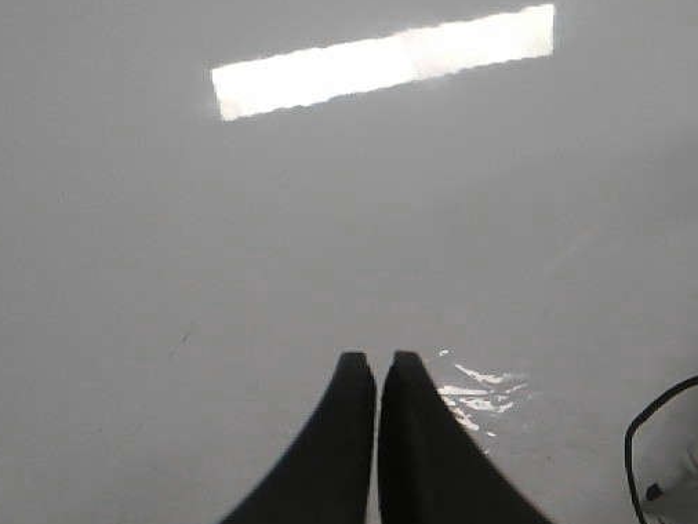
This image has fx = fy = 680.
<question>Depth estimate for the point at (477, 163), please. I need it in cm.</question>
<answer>~30.9cm.</answer>
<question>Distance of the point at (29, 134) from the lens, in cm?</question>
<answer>~28.5cm.</answer>
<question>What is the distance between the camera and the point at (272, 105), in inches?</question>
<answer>~11.9in.</answer>
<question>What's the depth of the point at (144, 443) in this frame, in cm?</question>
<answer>~26.2cm.</answer>
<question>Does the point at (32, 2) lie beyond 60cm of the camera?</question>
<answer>No.</answer>
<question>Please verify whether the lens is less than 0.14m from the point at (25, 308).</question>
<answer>No.</answer>
